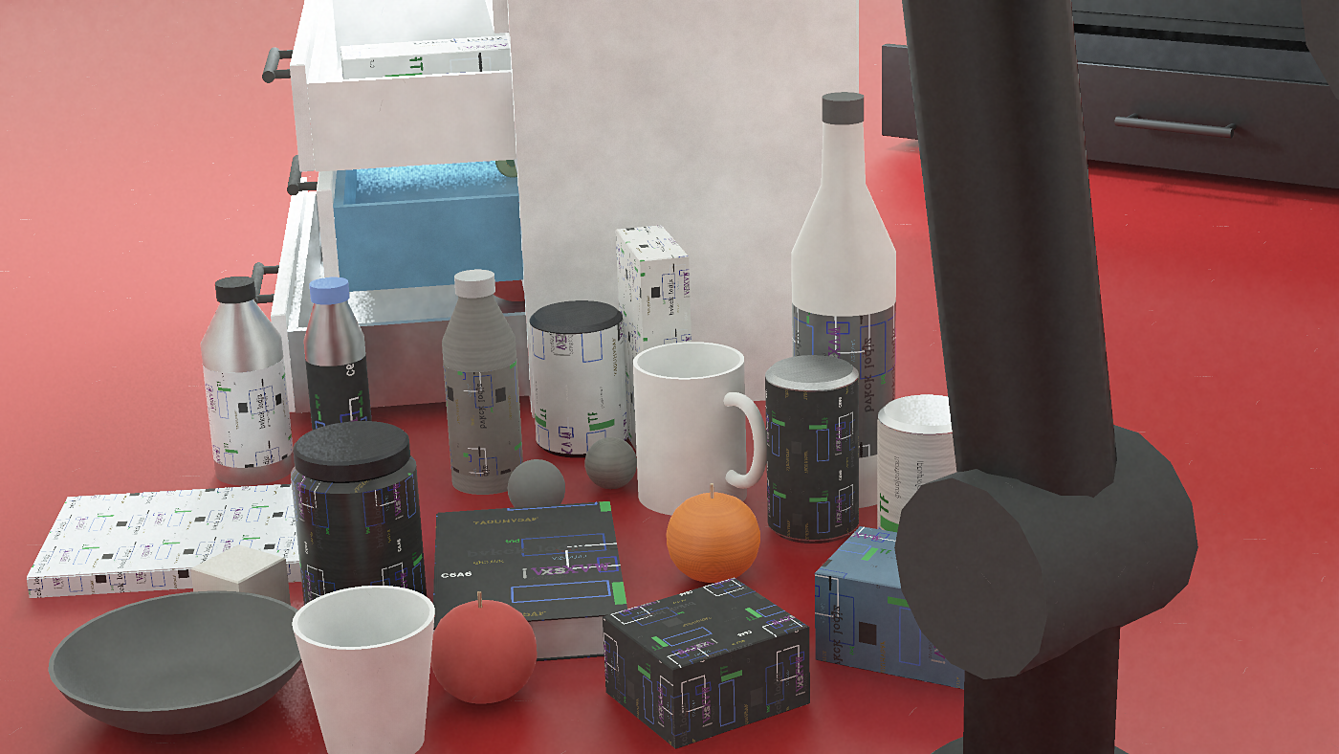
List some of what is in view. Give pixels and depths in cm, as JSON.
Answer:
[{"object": "box", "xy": [706, 661], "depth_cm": 118.5}]

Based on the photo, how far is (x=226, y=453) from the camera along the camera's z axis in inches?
62.40

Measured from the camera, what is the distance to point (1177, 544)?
1012 millimetres

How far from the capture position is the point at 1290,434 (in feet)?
5.313

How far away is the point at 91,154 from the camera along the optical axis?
266.6 centimetres

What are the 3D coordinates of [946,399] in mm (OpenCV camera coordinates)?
(186, 15, 1375)

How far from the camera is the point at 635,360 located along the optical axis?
59.55 inches

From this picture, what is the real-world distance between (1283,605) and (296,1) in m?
2.796

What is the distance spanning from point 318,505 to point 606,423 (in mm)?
359

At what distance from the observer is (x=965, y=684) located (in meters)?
1.052

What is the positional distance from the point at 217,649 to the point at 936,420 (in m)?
0.488

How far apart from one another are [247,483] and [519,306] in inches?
16.87

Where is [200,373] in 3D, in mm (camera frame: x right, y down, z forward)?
(-423, -3, 1841)

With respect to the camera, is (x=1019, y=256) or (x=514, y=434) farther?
(x=514, y=434)

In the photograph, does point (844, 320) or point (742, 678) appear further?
point (844, 320)

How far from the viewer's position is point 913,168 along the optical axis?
2.455m

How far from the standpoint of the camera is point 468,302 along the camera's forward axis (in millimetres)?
1522
